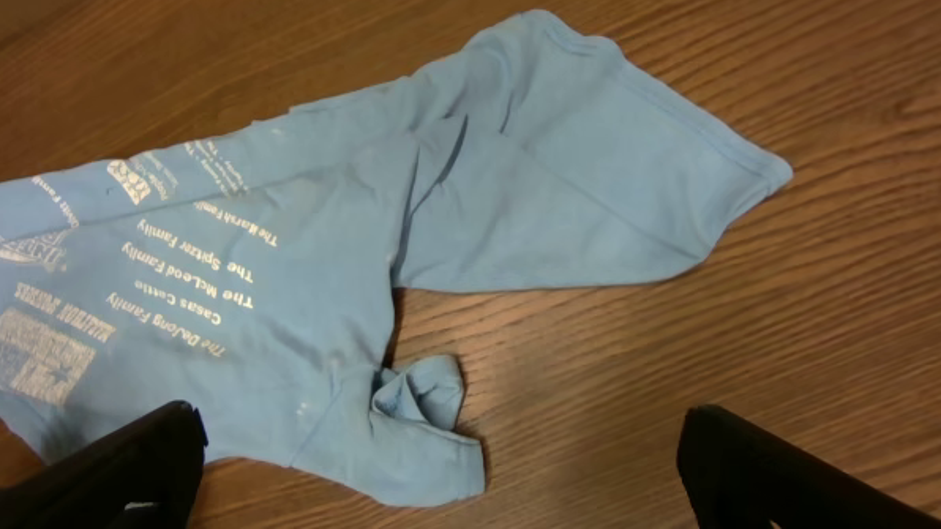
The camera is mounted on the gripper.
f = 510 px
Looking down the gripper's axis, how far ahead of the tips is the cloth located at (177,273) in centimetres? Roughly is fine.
26 cm.
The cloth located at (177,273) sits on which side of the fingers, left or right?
Left.
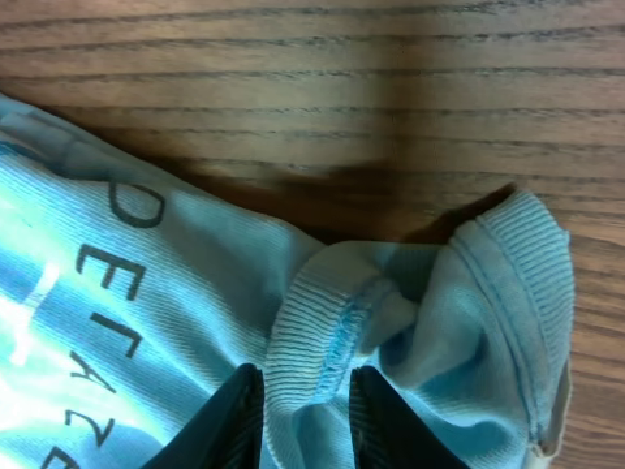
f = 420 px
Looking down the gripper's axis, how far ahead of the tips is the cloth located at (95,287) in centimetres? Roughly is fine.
3 cm.
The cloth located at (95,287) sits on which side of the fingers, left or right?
Left.
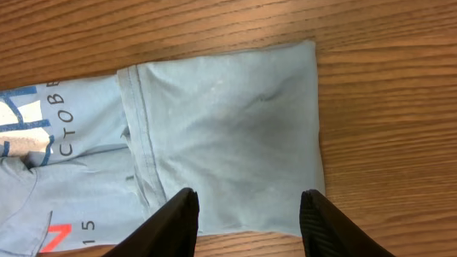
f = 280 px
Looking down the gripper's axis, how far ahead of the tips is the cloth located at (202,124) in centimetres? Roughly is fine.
16 cm.
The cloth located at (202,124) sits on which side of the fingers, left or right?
Left.
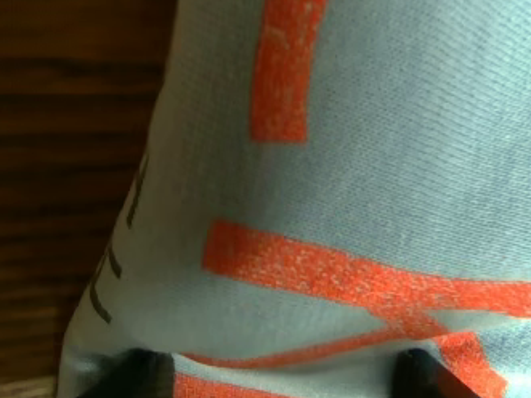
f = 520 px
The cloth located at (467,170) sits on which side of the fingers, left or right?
Right.
